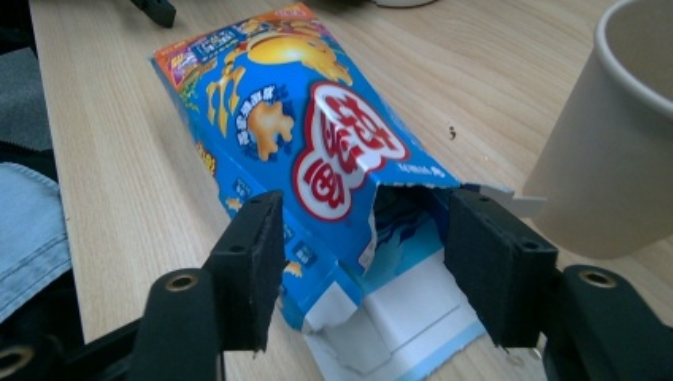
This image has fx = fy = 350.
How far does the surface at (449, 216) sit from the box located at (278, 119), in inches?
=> Approximately 2.7in
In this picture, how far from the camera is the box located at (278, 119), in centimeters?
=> Approximately 12.6cm
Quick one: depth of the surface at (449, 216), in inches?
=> Approximately 3.7in
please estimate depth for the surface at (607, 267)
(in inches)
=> Approximately 5.8in
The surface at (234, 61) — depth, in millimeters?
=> Approximately 150mm
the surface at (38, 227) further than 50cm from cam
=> No
